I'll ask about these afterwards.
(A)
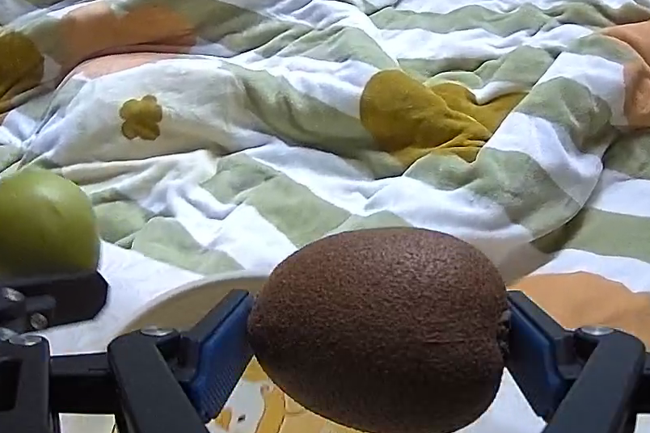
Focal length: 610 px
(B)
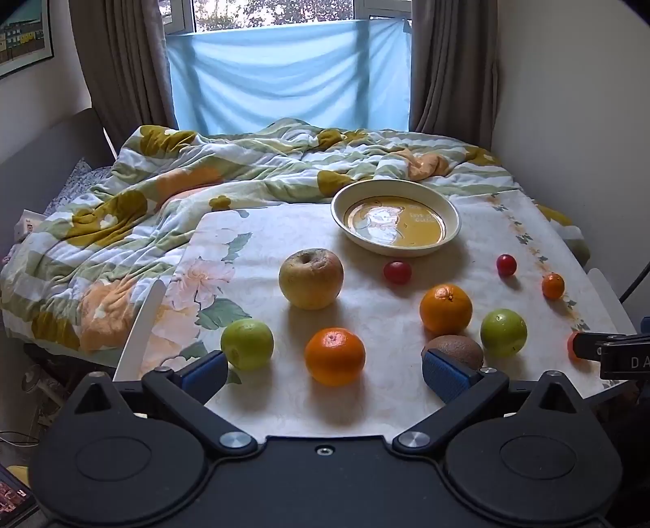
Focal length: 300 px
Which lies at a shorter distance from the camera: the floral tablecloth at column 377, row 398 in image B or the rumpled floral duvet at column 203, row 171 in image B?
the floral tablecloth

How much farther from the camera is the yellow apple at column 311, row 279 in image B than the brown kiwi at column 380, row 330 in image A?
19.6 centimetres

